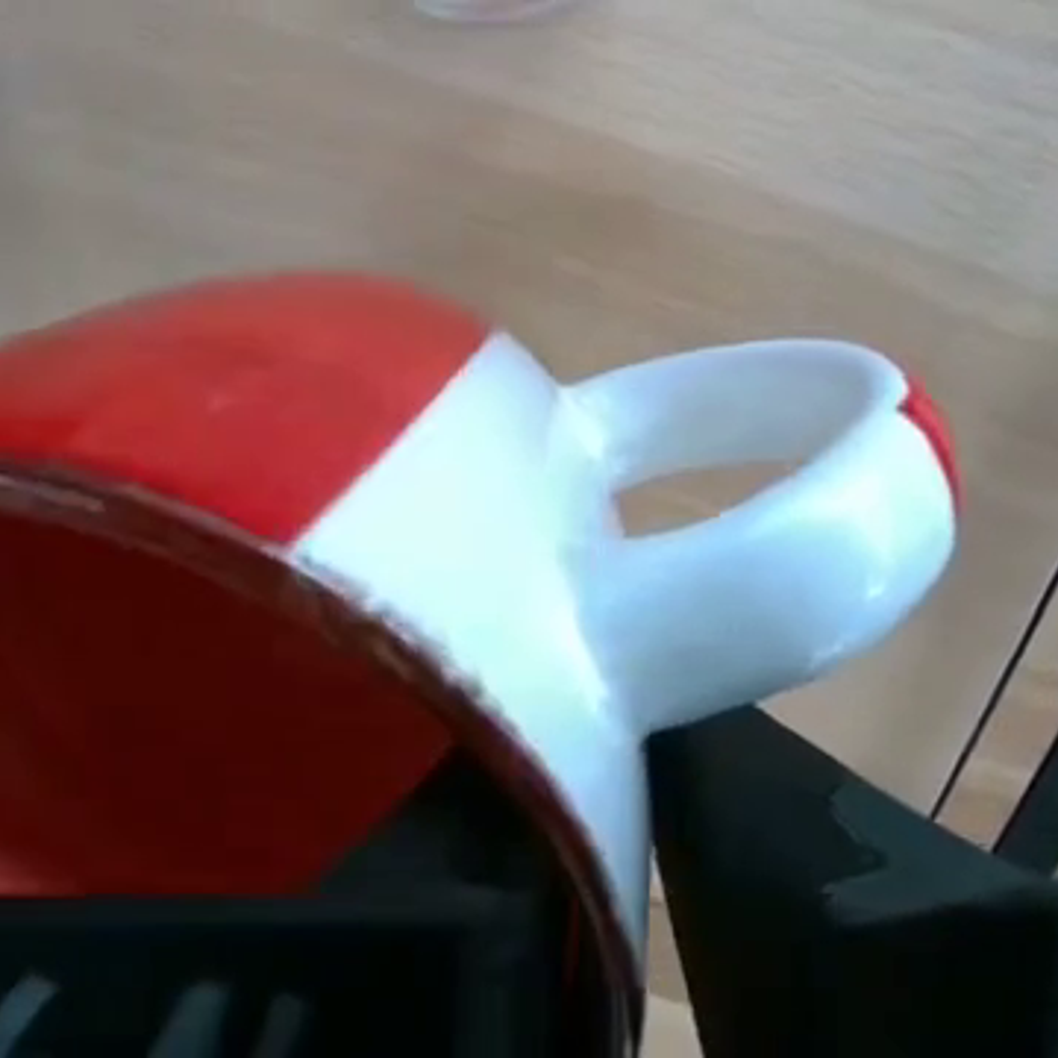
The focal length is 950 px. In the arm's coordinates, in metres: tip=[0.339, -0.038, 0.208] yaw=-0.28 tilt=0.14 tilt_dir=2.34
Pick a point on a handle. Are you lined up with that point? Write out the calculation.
Handle: at (733, 601)
Going straight down, the gripper lands at: (621, 691)
Offset right in the image ≈ 0.009 m
Offset up in the image ≈ 0.021 m
Image right, in the arm's axes = (cos(yaw), sin(yaw)) = (cos(-0.28), sin(-0.28)) = (0.961, -0.276)
Image up, in the arm's axes = (-sin(yaw), cos(yaw)) = (0.276, 0.961)
Move = offset right · image right + offset up · image up = 0.009 · (0.961, -0.276) + 0.021 · (0.276, 0.961) = (0.014, 0.018) m
New position = tip + move = (0.339, -0.038) + (0.014, 0.018) = (0.353, -0.020) m
Distance to move = √(0.014² + 0.018²) = 0.023 m
Lined up (within 0.02 m)? 0.023 ≥ 0.02, so no
